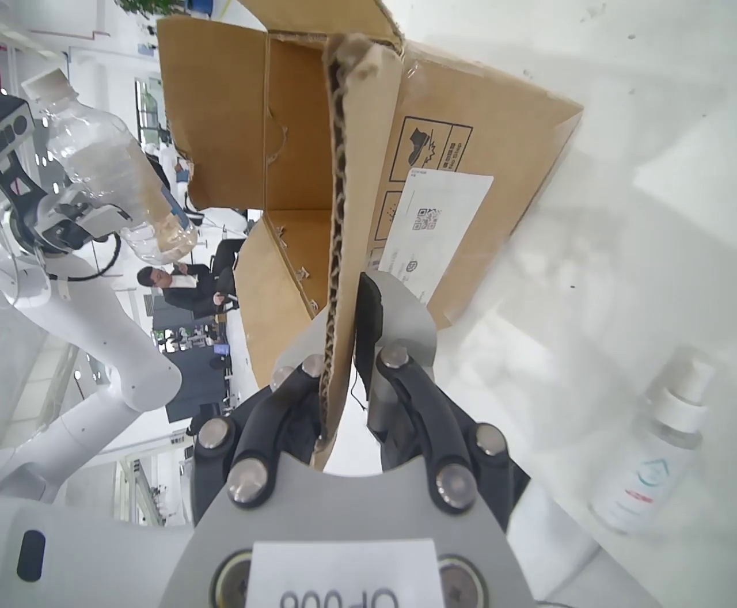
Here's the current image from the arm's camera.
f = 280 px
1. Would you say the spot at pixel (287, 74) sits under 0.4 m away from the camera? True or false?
True
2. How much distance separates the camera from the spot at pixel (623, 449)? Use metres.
Depth: 0.201 m.
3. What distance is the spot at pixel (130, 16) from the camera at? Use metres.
Its depth is about 4.298 m.
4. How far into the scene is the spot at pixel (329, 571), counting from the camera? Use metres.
Around 0.044 m.
